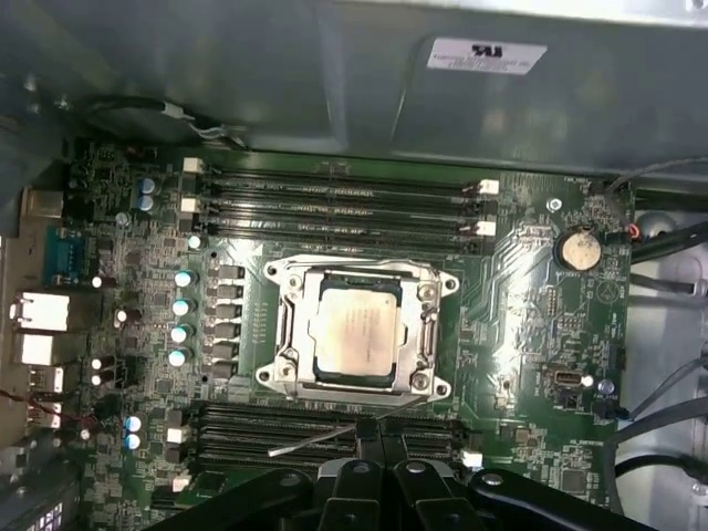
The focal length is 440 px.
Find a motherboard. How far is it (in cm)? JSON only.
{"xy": [279, 298], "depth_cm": 22.8}
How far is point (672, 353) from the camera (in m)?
0.245
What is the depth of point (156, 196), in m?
0.233
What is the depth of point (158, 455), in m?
0.233
